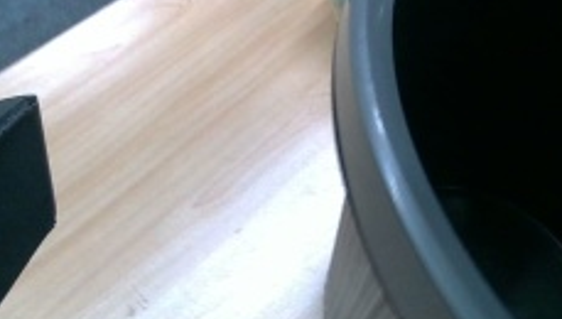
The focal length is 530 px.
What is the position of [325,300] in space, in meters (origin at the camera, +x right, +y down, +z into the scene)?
(0.029, 0.092, 0.355)

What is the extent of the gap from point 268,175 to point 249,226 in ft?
0.15

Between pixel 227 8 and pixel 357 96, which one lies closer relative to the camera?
pixel 357 96

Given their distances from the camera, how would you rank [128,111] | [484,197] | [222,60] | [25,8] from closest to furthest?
[484,197] < [128,111] < [222,60] < [25,8]

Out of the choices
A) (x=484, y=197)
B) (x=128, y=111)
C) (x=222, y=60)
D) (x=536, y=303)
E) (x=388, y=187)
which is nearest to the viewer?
(x=388, y=187)

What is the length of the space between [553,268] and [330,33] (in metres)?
0.27

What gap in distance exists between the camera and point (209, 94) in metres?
0.45

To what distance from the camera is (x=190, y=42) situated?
478 millimetres

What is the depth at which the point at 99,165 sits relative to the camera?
0.42 m

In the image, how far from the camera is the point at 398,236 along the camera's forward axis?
11.5 centimetres

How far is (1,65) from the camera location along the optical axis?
121.7 centimetres

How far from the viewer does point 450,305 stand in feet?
0.35

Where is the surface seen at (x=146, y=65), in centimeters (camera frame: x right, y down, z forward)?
(-11.9, -8.4, 46.5)

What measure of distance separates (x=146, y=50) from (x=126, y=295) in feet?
0.71

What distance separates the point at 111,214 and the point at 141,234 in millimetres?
28

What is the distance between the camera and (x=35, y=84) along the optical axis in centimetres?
45.1

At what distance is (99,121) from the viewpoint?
43.7 cm

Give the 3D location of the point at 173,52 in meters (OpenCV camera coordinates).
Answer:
(-0.097, -0.096, 0.473)

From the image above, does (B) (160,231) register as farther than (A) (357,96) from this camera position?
Yes

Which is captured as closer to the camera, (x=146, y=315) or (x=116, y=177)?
(x=146, y=315)

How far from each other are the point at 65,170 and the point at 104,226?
5.9 centimetres

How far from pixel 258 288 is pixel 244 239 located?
3.7 cm

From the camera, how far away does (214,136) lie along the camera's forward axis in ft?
1.43
